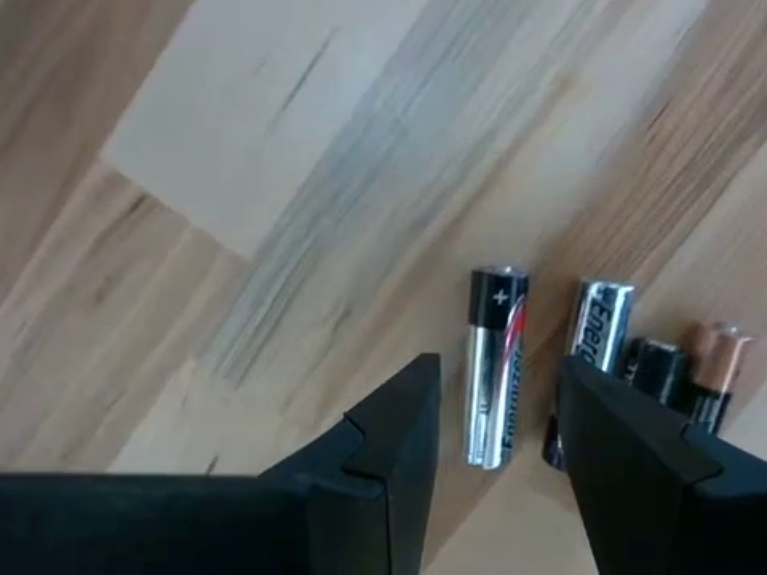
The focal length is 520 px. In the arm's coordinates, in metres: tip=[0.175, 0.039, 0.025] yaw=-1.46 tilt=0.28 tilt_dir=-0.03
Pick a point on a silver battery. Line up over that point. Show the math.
Silver battery: at (499, 320)
Going straight down, the gripper lands at: (493, 366)
Gap right in the picture ≈ 0.001 m
Gap up in the picture ≈ 0.012 m
Picture right, in the arm's axes = (cos(yaw), sin(yaw)) = (cos(-1.46), sin(-1.46)) = (0.111, -0.994)
Picture up, in the arm's axes = (-sin(yaw), cos(yaw)) = (0.994, 0.111)
Move = gap right × picture right + gap up × picture up = 0.001 × (0.111, -0.994) + 0.012 × (0.994, 0.111) = (0.012, 0.000) m
Target = tip + move = (0.175, 0.039) + (0.012, 0.000) = (0.187, 0.039) m
Distance to move = √(0.012² + 0.000²) = 0.012 m
Lined up already (within 0.02 m)? 0.012 < 0.02, so yes
